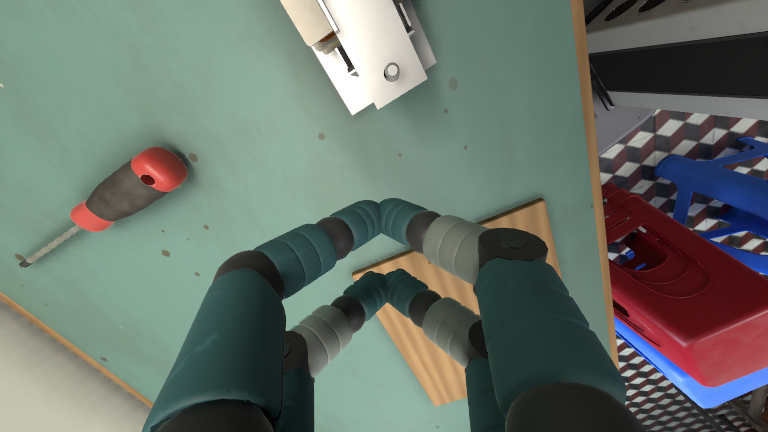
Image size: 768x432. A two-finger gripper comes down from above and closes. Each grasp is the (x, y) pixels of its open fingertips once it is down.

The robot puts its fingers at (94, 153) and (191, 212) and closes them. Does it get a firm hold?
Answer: Yes

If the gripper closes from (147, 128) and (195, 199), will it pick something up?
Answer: Yes

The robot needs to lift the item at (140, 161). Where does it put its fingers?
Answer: [[108, 161], [163, 214]]

